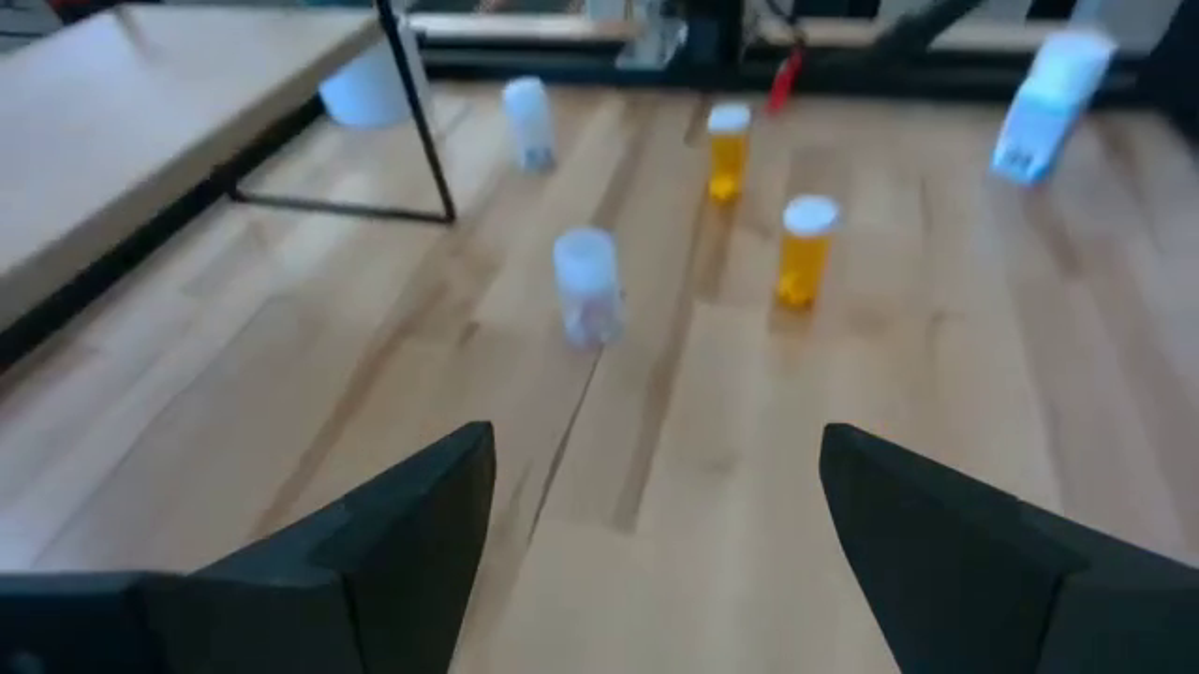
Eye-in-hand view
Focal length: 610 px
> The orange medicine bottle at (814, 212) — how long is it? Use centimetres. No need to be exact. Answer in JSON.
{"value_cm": 7}
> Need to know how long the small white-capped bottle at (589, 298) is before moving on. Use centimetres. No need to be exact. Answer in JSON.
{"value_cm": 7}
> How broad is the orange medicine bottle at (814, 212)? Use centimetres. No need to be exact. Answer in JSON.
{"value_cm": 2}
